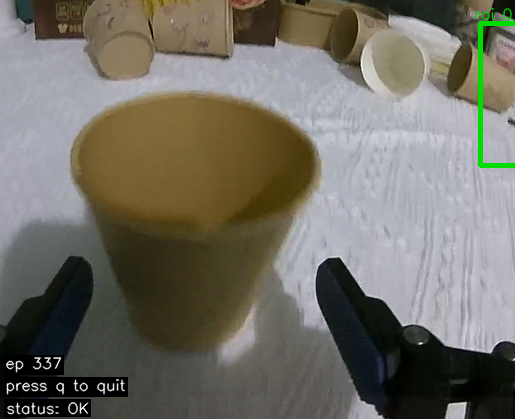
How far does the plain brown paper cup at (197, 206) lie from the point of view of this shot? Around 0.147 m.
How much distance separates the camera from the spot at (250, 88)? About 0.331 m from the camera.
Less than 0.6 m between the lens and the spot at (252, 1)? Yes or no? Yes
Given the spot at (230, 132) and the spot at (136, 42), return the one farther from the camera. That would be the spot at (136, 42).
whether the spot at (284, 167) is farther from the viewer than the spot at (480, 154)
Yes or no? No
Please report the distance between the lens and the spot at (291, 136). 0.121 m, roughly.
